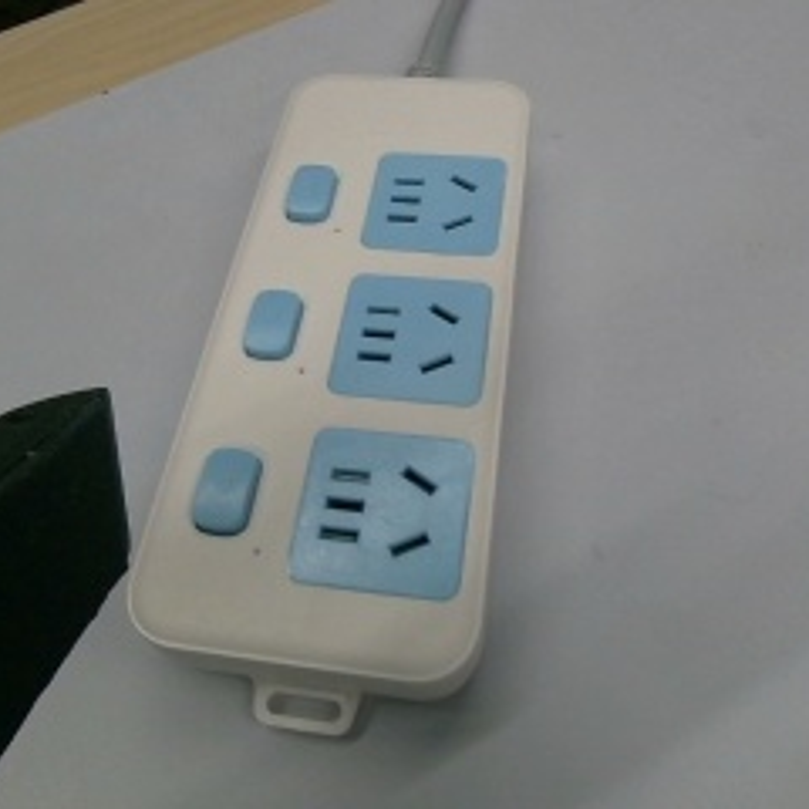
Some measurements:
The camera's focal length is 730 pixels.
Would the claim that the small blue switch located at (x=224, y=503) is smaller than the power strip located at (x=311, y=567) be incorrect for the real objects?
[A] no
[B] yes
Answer: A
If only a small saucer is free to put one down on, which would fit on it more easily, the power strip located at (x=311, y=567) or the small blue switch located at (x=224, y=503)?
[A] the power strip
[B] the small blue switch
Answer: B
Suppose the small blue switch located at (x=224, y=503) gets nudged to the right in the picture; would it end up more centred?
[A] no
[B] yes
Answer: B
